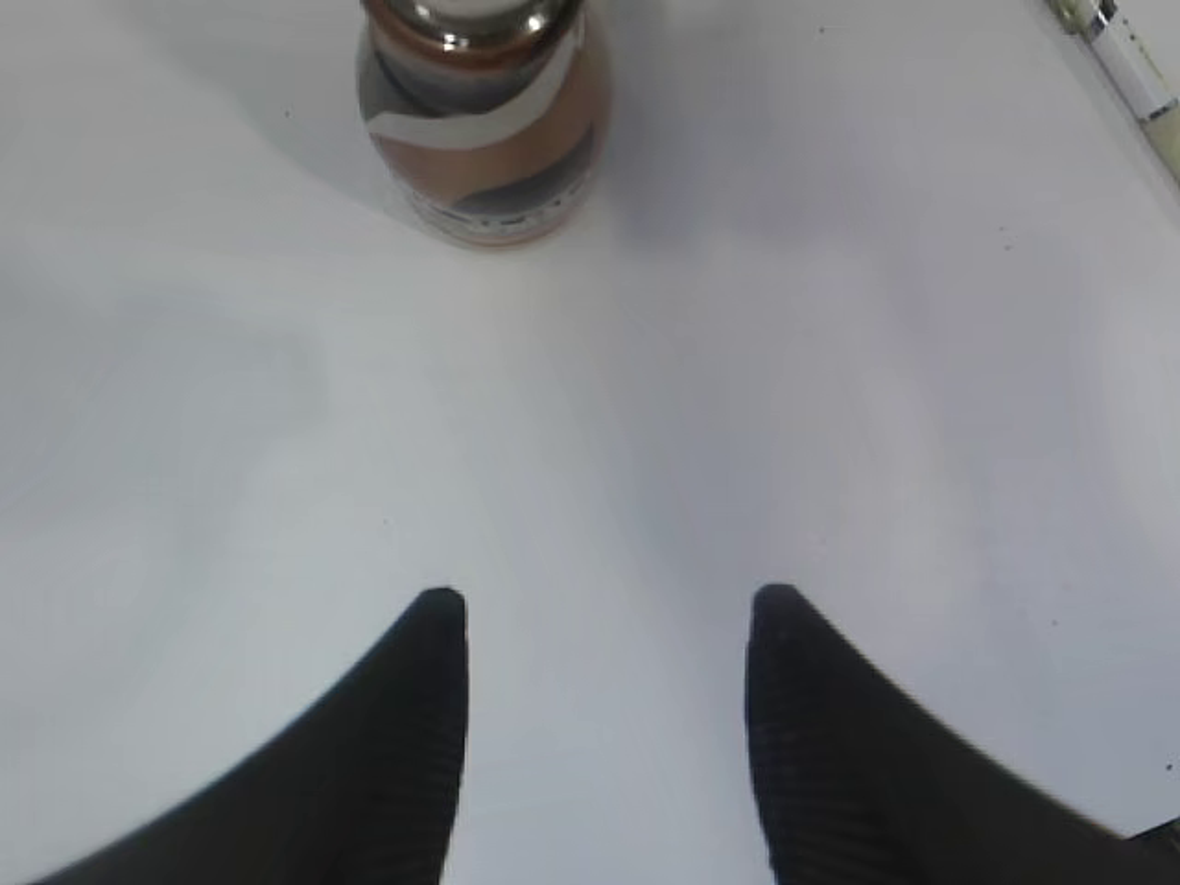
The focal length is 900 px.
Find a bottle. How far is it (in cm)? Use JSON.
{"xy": [485, 93], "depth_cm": 16.7}
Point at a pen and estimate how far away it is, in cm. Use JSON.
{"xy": [1129, 82], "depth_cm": 29.2}
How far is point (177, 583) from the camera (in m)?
0.281
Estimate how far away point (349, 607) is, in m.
0.285
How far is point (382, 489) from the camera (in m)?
0.285
